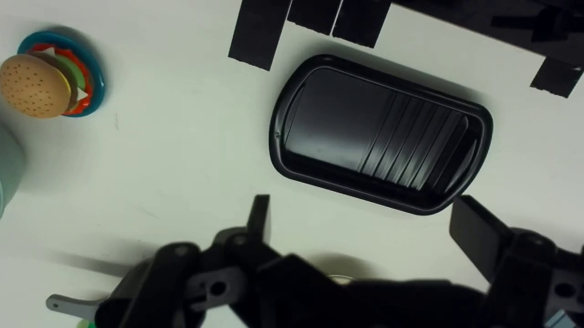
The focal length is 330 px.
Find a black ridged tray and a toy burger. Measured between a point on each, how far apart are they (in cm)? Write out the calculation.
Black ridged tray: pixel (378, 136), depth ≈ 41.7 cm
Toy burger: pixel (41, 86), depth ≈ 34.8 cm
Gap across the image ≈ 37.0 cm
Depth gap = 41.7 - 34.8 = 6.9 cm
Total distance = √(gap across the image² + depth gap²) = √(37.0² + 6.9²) = 37.6 cm
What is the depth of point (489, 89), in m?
0.397
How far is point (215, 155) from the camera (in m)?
0.440
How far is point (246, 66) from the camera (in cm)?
39.3
